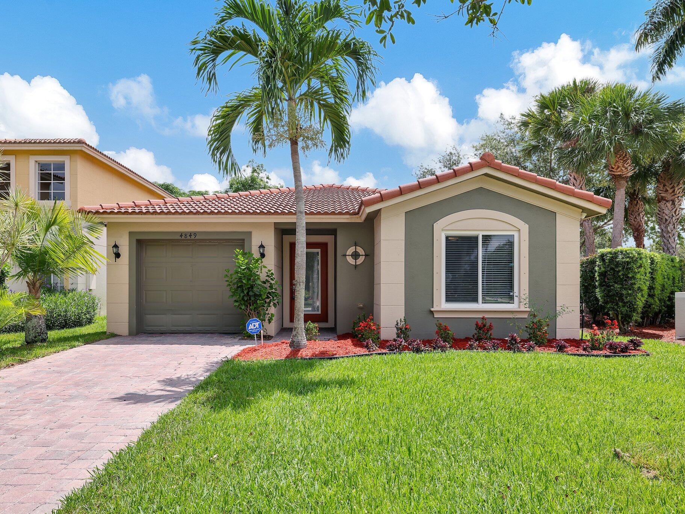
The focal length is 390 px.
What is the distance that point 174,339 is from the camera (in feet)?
33.0

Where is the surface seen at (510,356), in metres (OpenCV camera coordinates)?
(3.06, 1.83, 7.25)

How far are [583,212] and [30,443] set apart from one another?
35.4 feet

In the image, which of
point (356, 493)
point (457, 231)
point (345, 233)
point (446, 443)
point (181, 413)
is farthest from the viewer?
point (345, 233)

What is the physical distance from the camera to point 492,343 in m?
8.24

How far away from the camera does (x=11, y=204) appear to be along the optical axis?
7.24 meters

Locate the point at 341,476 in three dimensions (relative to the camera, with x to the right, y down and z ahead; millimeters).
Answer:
(-11, 1760, 3138)

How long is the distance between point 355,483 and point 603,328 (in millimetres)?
9589

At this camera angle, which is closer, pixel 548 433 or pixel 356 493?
pixel 356 493

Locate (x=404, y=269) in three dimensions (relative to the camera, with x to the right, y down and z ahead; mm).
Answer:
(1393, 281, 8946)

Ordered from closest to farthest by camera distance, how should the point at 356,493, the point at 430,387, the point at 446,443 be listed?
1. the point at 356,493
2. the point at 446,443
3. the point at 430,387

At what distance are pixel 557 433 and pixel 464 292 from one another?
17.3ft

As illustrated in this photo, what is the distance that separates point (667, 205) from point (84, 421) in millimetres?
22238

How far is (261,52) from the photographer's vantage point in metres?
7.56

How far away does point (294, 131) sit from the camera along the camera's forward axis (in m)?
7.95

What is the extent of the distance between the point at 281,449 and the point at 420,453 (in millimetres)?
1258

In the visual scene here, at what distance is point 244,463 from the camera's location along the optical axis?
10.9 feet

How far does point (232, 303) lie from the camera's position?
11.1 metres

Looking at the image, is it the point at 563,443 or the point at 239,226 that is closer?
the point at 563,443

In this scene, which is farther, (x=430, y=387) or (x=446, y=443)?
(x=430, y=387)

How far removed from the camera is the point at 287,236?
12.2 m

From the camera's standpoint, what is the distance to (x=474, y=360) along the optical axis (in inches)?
273

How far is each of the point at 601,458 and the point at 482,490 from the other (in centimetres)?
134
